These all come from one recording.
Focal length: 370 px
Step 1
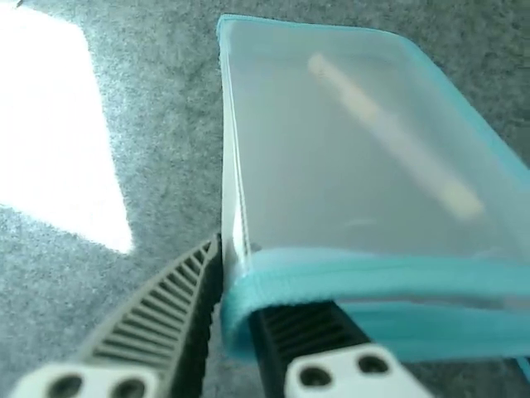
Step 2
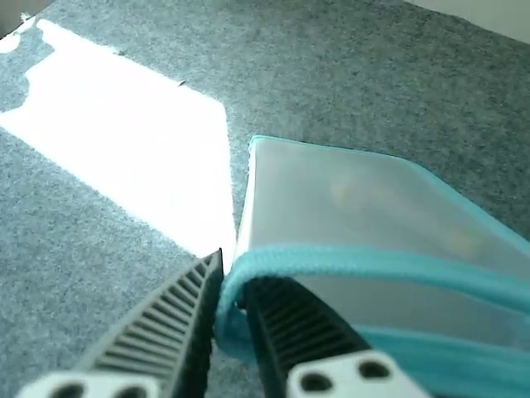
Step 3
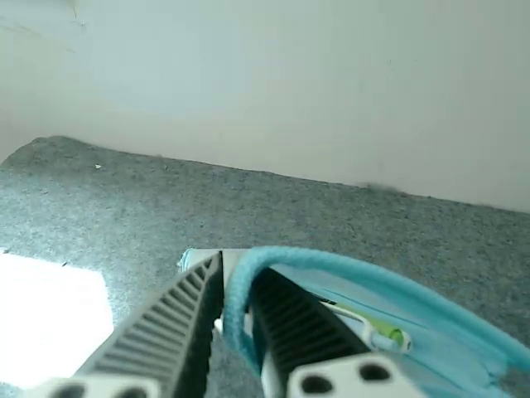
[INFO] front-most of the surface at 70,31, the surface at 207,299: The surface at 207,299.
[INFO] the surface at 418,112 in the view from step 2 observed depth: 29.6cm.
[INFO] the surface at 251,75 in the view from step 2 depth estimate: 32.0cm.
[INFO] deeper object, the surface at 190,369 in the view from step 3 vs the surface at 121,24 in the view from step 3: The surface at 121,24 in the view from step 3.
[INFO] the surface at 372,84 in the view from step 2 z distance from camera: 31.1cm.
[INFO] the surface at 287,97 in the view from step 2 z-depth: 30.9cm.
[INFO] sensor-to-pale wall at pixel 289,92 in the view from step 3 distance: 49.8cm.
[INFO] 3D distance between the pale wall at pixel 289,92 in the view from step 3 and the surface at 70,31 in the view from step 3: 30.6cm.
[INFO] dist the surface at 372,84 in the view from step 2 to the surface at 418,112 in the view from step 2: 4.5cm.
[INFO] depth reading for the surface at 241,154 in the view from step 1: 16.0cm.
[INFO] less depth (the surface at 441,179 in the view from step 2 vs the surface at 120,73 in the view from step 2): The surface at 441,179 in the view from step 2.
